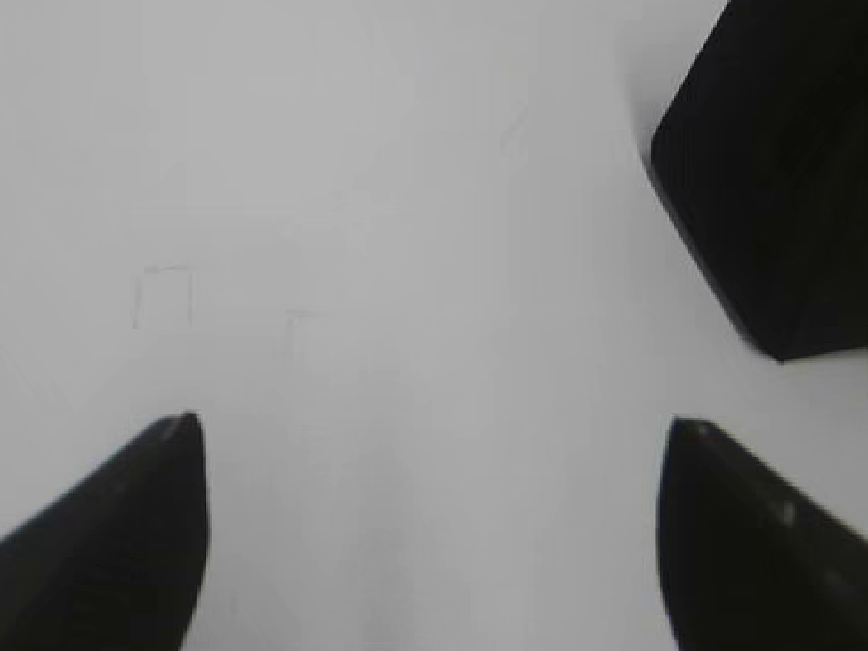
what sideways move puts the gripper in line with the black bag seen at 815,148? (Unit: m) 0.152 metres right
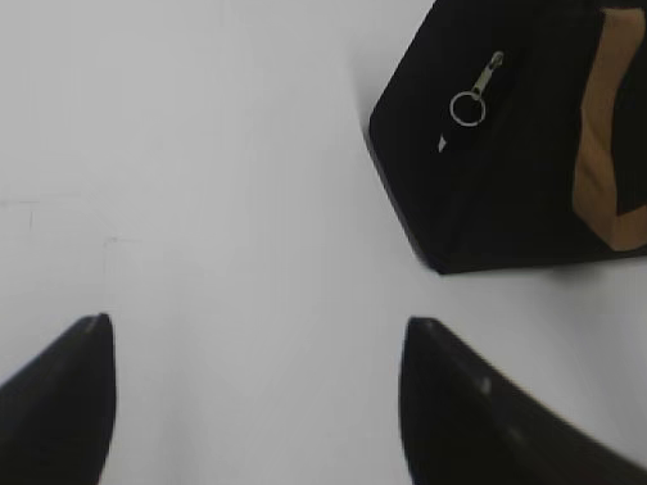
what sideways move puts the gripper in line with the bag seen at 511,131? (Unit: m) 0.138 metres right
